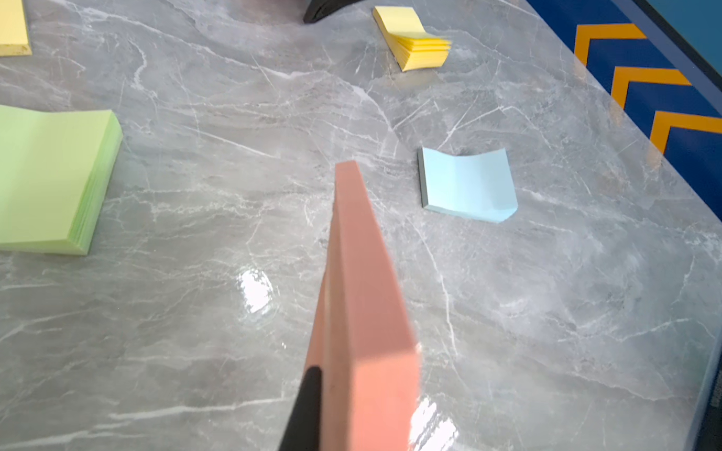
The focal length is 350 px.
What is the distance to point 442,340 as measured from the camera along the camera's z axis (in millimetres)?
261

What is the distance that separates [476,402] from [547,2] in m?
0.600

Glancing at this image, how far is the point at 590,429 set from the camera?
0.944 feet

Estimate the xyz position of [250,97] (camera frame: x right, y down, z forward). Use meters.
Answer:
(-0.088, -0.094, 0.262)

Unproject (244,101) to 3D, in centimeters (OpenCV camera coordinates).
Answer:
(-9.1, -9.0, 25.9)

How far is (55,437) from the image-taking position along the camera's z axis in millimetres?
160

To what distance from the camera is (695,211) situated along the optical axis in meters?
0.472

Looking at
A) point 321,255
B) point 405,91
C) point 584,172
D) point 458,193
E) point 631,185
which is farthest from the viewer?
point 631,185

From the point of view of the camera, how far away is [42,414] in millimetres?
160

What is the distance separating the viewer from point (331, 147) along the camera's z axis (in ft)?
0.909

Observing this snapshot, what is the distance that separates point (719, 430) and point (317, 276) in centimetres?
35.5

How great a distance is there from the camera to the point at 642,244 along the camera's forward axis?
401mm

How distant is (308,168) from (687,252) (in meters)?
0.443

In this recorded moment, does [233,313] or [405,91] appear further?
[405,91]

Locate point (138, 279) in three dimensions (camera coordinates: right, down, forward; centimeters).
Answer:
(-12.5, 2.8, 19.3)

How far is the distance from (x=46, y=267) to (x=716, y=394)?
0.524 metres

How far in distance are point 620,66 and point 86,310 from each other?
70.4 centimetres

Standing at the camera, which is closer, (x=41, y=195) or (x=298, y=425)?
(x=298, y=425)

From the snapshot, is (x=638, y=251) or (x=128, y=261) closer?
(x=128, y=261)

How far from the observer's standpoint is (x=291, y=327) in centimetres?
21.9

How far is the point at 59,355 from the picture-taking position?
169 millimetres

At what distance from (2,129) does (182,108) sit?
9.7cm

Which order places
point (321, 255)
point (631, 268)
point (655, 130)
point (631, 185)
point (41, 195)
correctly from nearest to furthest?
point (41, 195) → point (321, 255) → point (631, 268) → point (631, 185) → point (655, 130)
